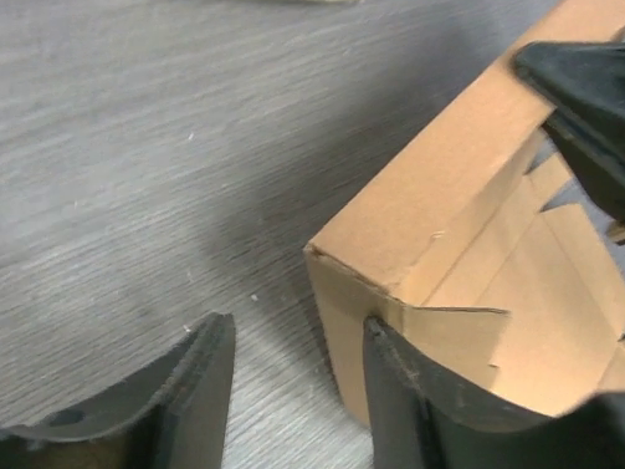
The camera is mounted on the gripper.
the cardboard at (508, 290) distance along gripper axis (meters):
0.110
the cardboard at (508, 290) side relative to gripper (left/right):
right
